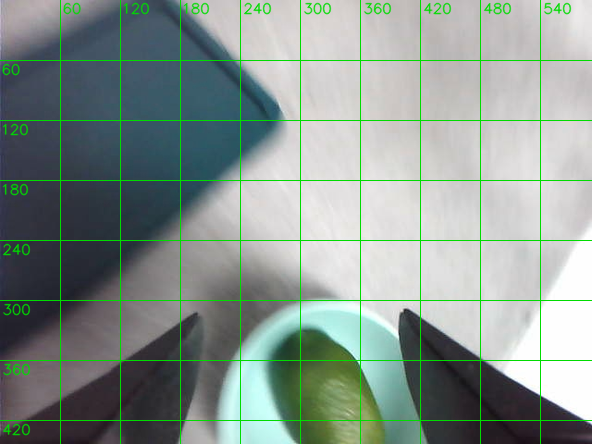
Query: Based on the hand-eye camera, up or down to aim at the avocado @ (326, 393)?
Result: Down.
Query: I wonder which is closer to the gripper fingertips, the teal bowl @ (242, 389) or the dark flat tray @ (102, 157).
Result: The teal bowl.
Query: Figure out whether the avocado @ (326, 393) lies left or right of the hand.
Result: Right.
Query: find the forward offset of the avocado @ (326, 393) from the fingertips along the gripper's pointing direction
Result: 0.076m.
